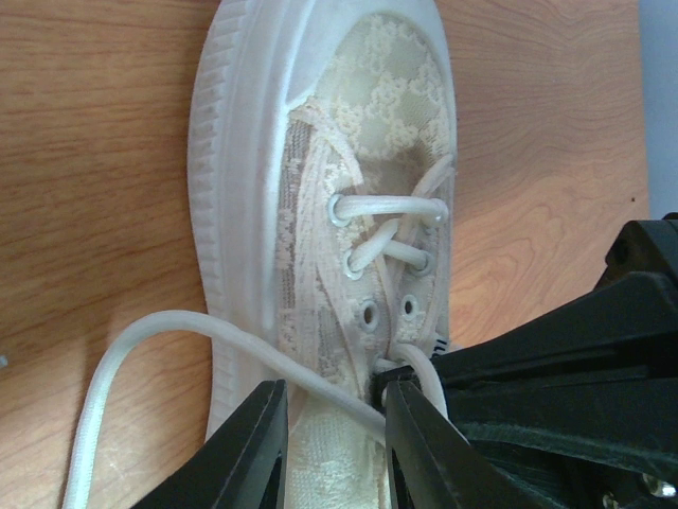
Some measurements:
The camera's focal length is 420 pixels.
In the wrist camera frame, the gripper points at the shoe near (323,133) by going up.
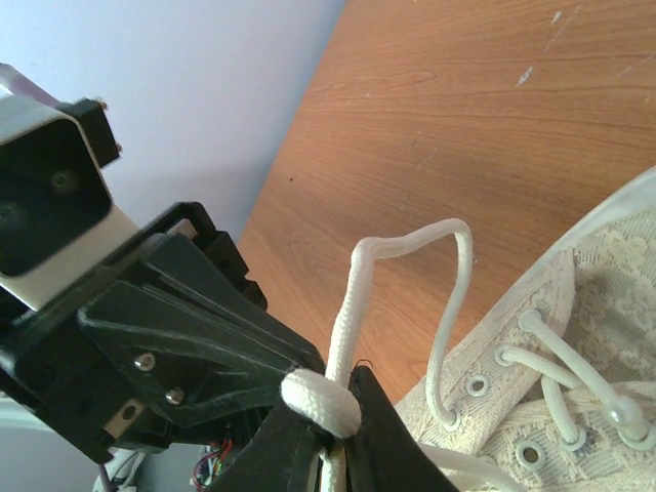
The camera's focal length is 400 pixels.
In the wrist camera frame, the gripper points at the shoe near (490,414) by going down.
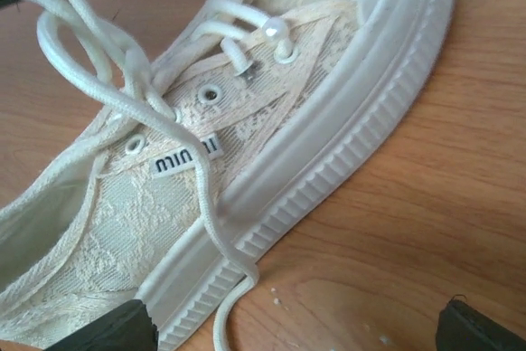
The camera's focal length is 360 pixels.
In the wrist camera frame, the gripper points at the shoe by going up.
